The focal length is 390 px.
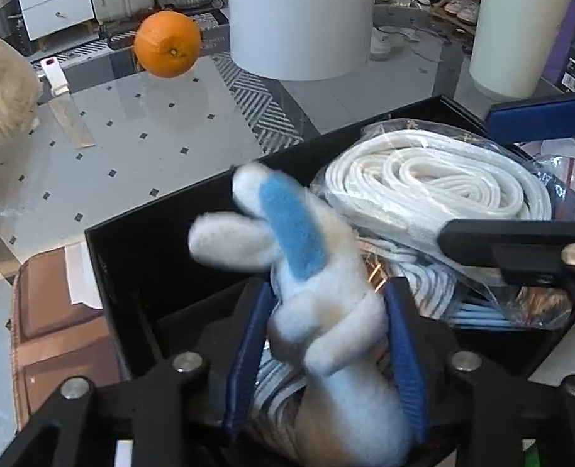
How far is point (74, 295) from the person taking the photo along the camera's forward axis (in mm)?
191

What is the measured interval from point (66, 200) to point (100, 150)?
0.05m

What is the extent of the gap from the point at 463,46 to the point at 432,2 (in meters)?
1.61

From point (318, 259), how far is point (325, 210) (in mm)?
20

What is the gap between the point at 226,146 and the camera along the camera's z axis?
0.894 ft

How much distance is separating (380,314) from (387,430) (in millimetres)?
35

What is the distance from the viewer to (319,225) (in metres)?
0.12

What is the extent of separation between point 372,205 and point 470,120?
78 millimetres

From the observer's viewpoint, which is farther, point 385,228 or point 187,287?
point 187,287

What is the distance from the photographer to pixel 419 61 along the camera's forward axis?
0.36 meters

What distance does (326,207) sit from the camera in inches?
5.12

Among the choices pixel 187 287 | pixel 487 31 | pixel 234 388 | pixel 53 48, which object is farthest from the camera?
pixel 53 48

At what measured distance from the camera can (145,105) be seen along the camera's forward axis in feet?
1.02

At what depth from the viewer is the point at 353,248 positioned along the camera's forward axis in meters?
0.12

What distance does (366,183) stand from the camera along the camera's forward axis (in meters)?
0.14

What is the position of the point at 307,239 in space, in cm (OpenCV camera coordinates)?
(0.6, 0.2, 11.4)

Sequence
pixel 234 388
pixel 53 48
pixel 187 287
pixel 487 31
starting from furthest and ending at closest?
pixel 53 48
pixel 487 31
pixel 187 287
pixel 234 388

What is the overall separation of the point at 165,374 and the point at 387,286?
68 mm

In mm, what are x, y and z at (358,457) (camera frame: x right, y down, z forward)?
(19, 67, 100)

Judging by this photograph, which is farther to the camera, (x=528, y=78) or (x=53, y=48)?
(x=53, y=48)

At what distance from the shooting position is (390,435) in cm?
9.9

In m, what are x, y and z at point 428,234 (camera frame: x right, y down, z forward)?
(0.051, 0.001, 0.133)

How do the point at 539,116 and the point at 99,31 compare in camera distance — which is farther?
the point at 99,31
